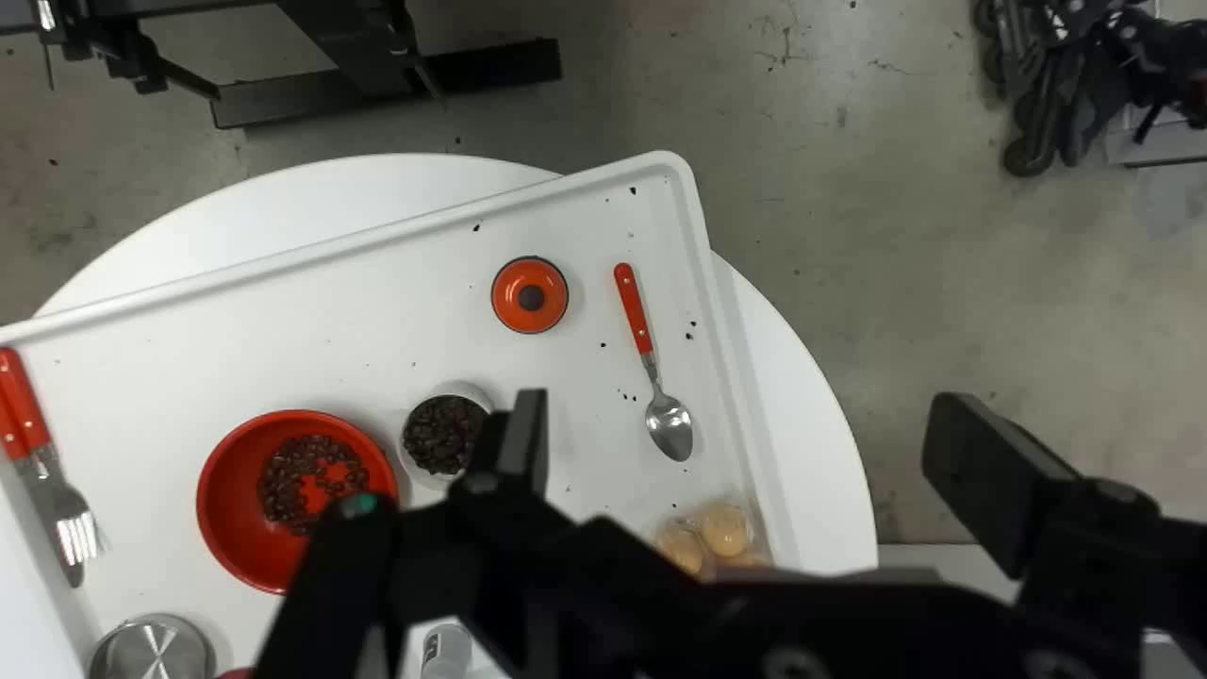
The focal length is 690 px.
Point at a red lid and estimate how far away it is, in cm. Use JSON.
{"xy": [531, 294], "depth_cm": 60.7}
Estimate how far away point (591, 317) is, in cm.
64.7
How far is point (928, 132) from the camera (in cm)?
153.9
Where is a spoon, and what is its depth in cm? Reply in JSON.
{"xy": [669, 423], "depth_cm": 66.2}
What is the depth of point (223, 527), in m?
0.599
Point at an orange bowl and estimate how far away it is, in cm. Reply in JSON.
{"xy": [226, 496], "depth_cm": 60.2}
